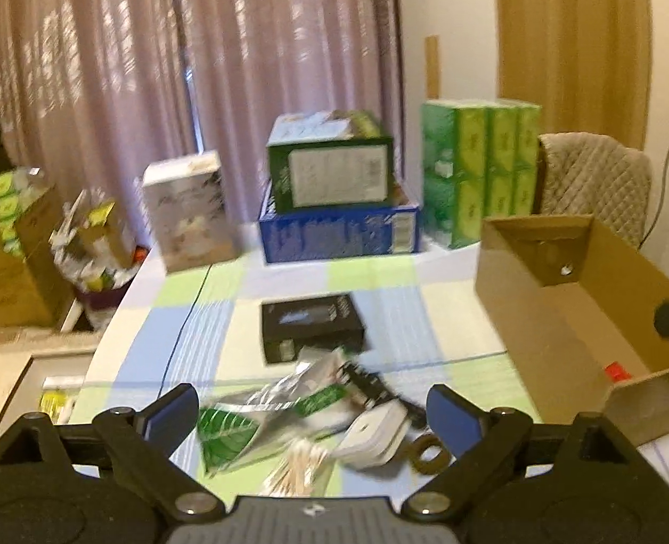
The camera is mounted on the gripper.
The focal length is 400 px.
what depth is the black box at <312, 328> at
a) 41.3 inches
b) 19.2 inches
b
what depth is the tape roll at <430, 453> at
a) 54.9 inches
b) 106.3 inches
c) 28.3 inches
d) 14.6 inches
d
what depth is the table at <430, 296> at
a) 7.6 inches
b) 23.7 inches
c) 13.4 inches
b
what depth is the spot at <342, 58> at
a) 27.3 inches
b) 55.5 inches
b
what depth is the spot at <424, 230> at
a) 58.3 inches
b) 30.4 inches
b
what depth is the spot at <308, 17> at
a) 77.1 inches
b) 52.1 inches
b
